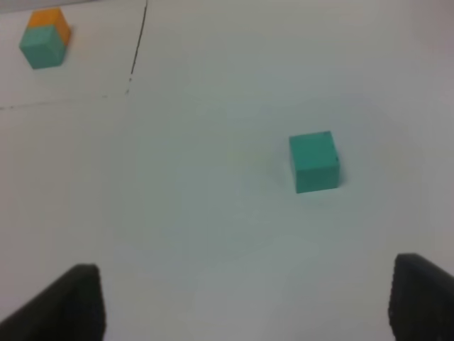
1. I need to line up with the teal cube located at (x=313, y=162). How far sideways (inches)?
For the fingers to line up with the teal cube located at (x=313, y=162), the hand should shift 3.3 inches to the right.
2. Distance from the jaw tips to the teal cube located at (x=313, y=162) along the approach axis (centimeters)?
Counting only the direction the gripper points, the teal cube located at (x=313, y=162) is ahead of the jaw tips by 26.5 centimeters.
